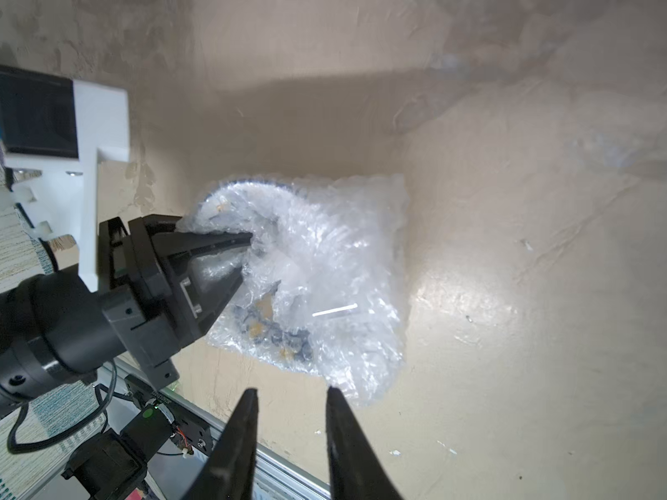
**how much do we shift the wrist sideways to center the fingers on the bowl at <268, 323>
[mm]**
Left by 17 millimetres.

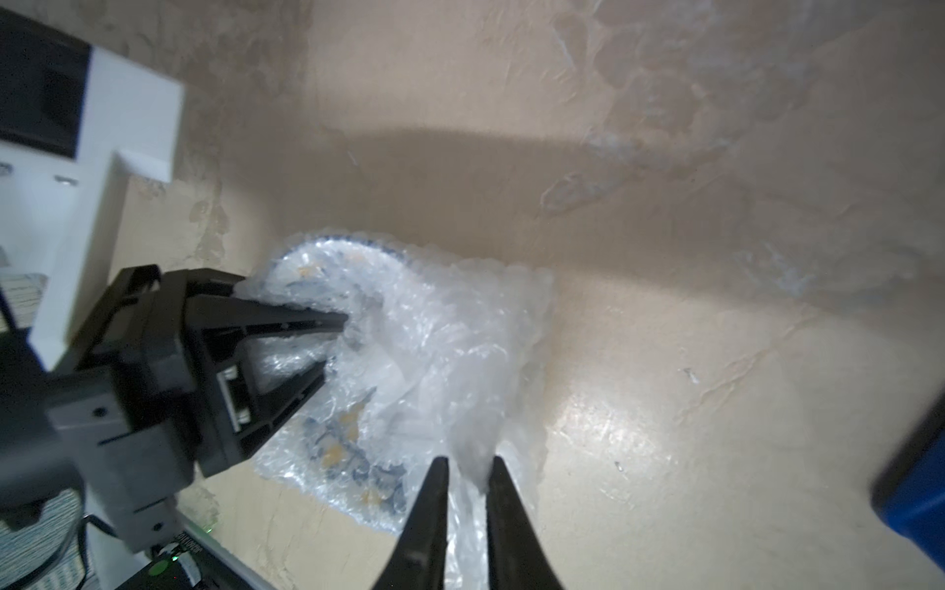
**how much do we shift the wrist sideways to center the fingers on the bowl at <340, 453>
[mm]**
Left by 60 millimetres.

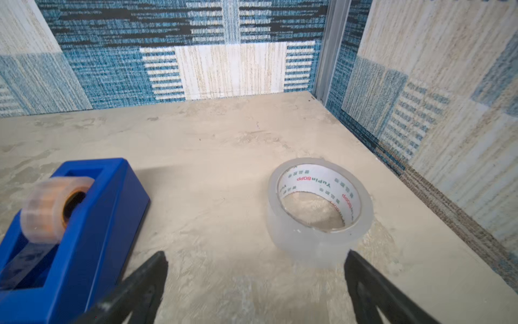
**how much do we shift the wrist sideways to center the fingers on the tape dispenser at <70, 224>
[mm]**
Left by 135 millimetres.

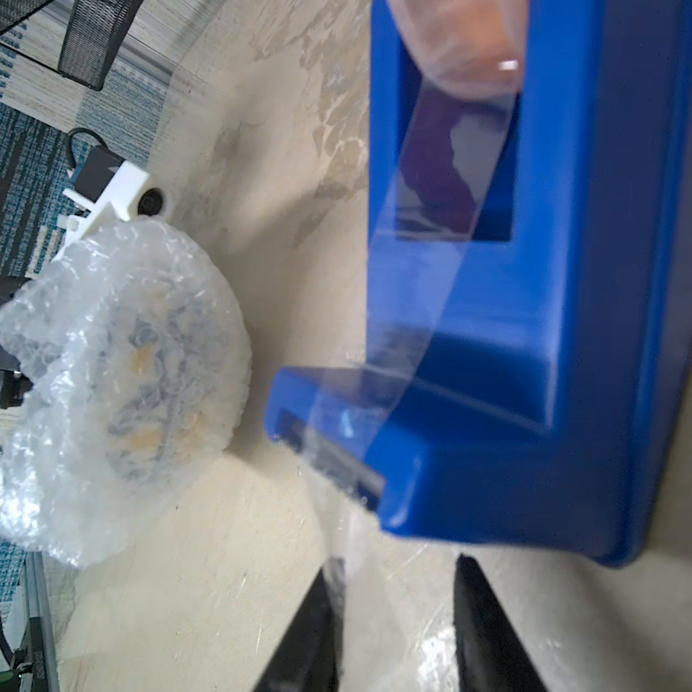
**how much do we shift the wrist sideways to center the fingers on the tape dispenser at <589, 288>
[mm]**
Right by 29 millimetres.

